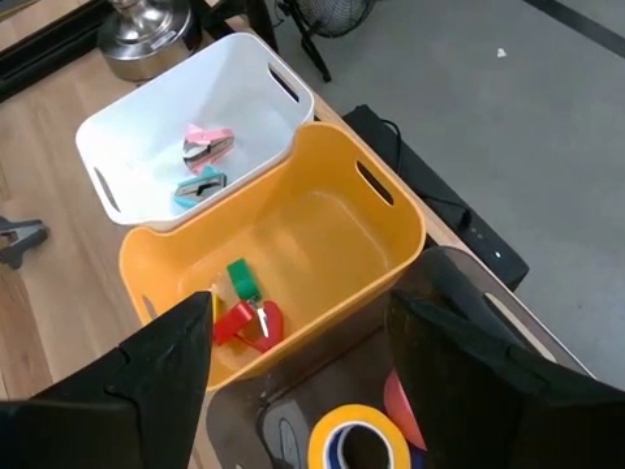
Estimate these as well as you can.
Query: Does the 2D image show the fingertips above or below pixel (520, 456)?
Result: above
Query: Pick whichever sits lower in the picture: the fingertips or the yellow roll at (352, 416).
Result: the yellow roll at (352, 416)
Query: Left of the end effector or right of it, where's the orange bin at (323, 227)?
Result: right
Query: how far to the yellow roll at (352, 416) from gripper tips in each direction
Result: right: 43 mm, down: 140 mm, forward: 107 mm
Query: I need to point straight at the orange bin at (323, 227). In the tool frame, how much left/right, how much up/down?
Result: right: 41 mm, down: 73 mm
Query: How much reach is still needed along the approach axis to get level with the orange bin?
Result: 262 mm
